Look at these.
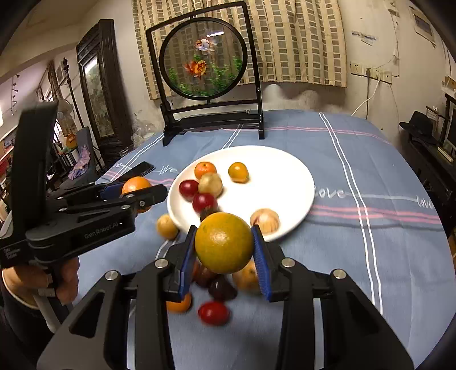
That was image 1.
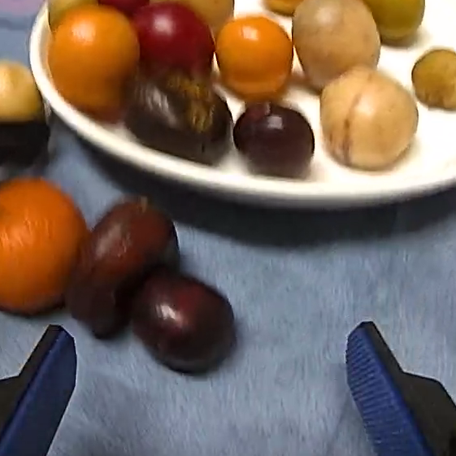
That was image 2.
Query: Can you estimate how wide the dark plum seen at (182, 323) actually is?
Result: Roughly 3.1 centimetres.
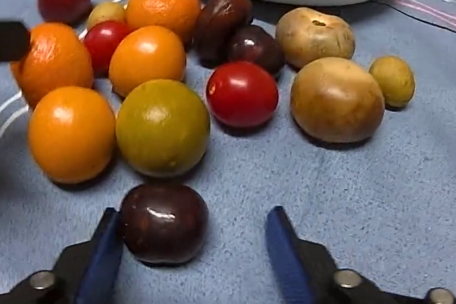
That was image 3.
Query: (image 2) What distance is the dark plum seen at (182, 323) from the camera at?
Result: Roughly 13.3 centimetres.
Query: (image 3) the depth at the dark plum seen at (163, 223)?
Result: Roughly 10.4 centimetres.
